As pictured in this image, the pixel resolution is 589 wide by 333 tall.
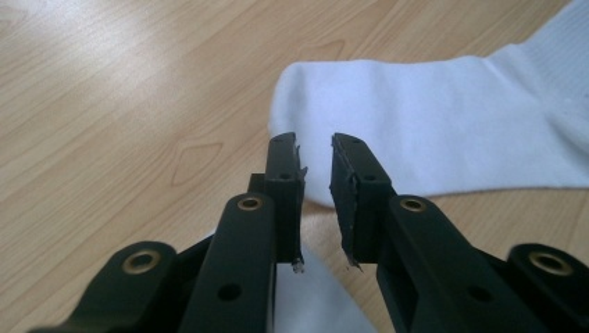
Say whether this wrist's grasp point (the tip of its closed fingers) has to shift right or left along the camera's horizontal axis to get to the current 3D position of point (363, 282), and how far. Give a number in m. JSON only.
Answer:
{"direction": "right", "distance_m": 0.018}

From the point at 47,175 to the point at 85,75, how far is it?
64mm

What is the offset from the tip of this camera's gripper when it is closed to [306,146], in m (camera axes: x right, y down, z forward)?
(-0.004, -0.012, 0.036)

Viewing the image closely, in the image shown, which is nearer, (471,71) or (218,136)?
(218,136)

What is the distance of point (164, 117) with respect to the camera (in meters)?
0.16

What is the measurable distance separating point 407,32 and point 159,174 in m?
0.17

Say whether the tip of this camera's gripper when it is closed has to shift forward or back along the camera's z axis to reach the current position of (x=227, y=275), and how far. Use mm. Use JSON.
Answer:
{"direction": "back", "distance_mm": 58}

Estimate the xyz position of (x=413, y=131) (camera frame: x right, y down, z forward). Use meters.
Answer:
(0.061, -0.019, 0.156)

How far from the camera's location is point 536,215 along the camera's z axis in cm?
13.6

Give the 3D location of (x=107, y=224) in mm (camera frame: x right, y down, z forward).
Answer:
(-84, 26, 134)

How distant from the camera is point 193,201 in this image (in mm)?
139

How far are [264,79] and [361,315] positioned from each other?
128mm

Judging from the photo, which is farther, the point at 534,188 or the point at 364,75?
the point at 364,75

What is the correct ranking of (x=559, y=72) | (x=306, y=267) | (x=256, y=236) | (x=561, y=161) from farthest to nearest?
(x=559, y=72) → (x=561, y=161) → (x=306, y=267) → (x=256, y=236)

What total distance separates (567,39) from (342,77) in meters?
0.15

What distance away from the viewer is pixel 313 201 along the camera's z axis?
0.14 meters

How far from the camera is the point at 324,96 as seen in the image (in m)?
0.17

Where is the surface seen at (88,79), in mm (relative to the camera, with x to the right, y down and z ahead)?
(-118, -50, 171)

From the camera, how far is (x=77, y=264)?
0.413 ft

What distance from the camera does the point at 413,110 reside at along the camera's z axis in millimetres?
162

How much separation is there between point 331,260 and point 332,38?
134 millimetres

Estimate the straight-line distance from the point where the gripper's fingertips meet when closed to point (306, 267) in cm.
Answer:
4.2

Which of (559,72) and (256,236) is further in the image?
(559,72)

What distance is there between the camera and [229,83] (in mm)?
170

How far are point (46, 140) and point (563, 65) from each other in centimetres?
29.0

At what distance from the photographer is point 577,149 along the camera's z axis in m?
0.15

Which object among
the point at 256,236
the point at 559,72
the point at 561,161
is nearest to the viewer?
the point at 256,236
